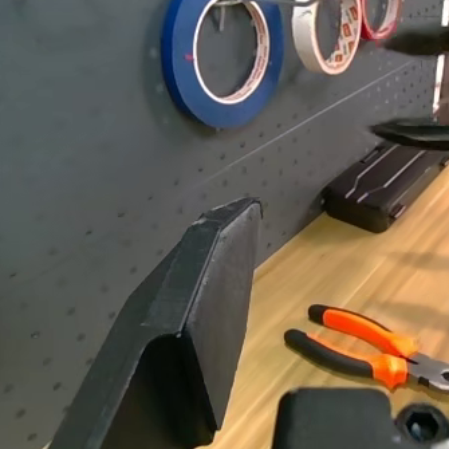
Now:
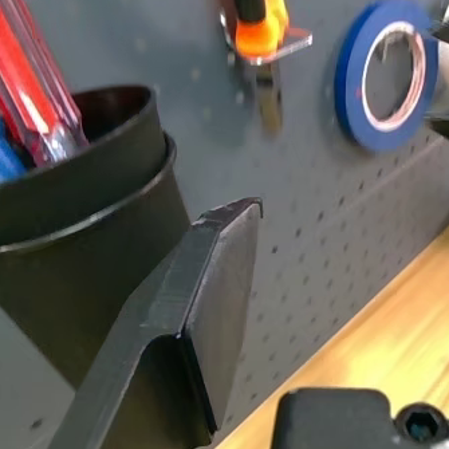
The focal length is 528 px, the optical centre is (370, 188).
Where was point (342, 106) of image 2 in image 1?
[170, 73]
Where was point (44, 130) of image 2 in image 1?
out of view
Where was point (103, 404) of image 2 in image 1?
on the gripper
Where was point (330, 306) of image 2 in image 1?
hidden
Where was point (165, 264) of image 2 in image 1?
on the gripper
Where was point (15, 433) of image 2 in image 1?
out of view
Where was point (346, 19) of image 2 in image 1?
out of view
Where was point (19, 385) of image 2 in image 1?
out of view
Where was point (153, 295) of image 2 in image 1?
on the gripper
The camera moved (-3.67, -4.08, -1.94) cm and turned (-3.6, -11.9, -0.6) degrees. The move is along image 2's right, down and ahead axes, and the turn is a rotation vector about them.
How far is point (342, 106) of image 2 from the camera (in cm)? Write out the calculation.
Same point in image 1: (170, 73)
Lens distortion: small
With the camera's turn undone = (170, 73) rotated by (3.6, 11.9, 0.6) degrees = (287, 43)
Shift in y = 43 - 106 = -63 px
Pixels from centre = 43 - 188 = -145 px
Depth = (focal length * move down - pixels from centre * move ahead) / shift = (528 * (-4.08) - (-145) * (-1.94)) / (-63) = (-2154.24 - 281.3) / (-63) = -2435.54 / (-63) = 38.7 cm
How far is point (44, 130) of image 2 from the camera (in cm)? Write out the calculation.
Same point in image 1: out of view, so can't triangulate
Depth: about 19.2 cm
